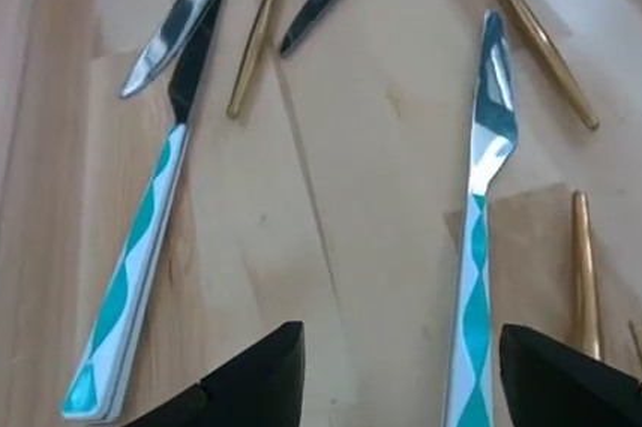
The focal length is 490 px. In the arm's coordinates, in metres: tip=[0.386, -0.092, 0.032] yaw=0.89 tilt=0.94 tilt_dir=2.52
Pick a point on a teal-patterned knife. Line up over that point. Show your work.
Teal-patterned knife: pixel (474, 330)
Going straight down, the gripper lands at: (404, 393)
Error right in the picture ≈ 0.022 m
Error up in the picture ≈ 0.016 m
Picture right, in the arm's axes = (cos(yaw), sin(yaw)) = (cos(0.89), sin(0.89)) = (0.629, 0.777)
Picture up, in the arm's axes = (-sin(yaw), cos(yaw)) = (-0.777, 0.629)
Move = error right × picture right + error up × picture up = 0.022 × (0.629, 0.777) + 0.016 × (-0.777, 0.629) = (0.001, 0.027) m
Target = tip + move = (0.386, -0.092) + (0.001, 0.027) = (0.387, -0.065) m
Length of the move = √(0.001² + 0.027²) = 0.027 m
Lined up to begin with (within 0.02 m)? 0.027 ≥ 0.02, so no
